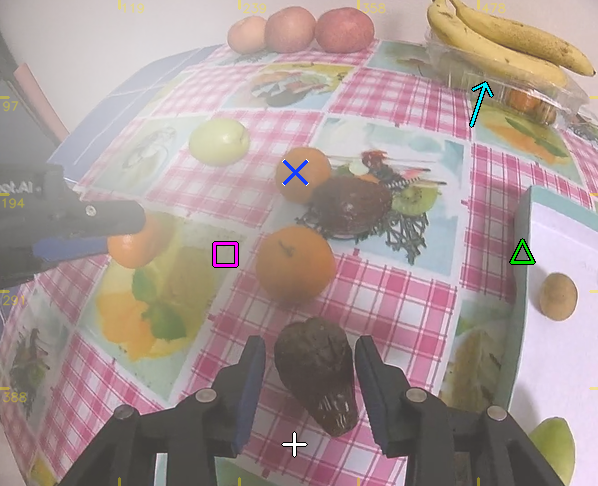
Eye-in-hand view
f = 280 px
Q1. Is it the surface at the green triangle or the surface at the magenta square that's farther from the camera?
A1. It would be the surface at the magenta square.

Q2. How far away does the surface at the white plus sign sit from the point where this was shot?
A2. The depth is 10.7 cm.

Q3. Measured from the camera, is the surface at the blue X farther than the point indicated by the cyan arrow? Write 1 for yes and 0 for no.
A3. 0

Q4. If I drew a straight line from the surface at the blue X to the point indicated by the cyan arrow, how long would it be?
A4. 22.2 cm or so.

